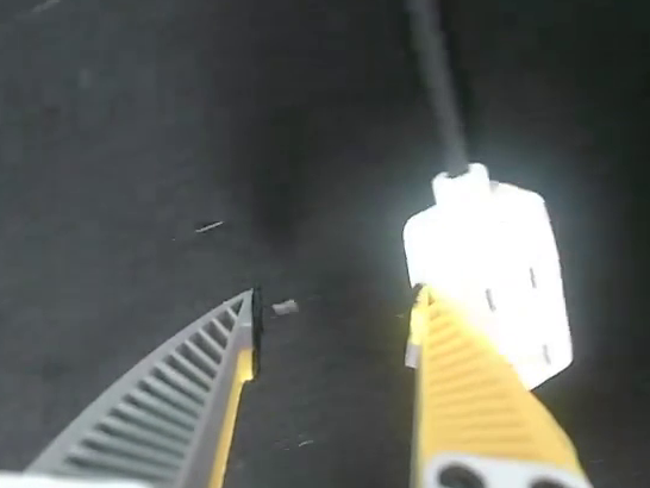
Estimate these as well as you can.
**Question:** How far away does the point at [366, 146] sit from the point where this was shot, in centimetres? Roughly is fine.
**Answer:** Approx. 13 centimetres

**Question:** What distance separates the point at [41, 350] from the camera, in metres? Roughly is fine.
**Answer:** Approx. 0.16 metres

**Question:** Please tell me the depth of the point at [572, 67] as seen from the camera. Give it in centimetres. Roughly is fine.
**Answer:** Approx. 13 centimetres

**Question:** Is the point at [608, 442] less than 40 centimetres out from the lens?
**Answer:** Yes

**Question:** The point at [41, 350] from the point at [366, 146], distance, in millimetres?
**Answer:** Approx. 110 millimetres

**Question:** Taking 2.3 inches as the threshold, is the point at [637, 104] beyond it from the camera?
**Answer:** Yes

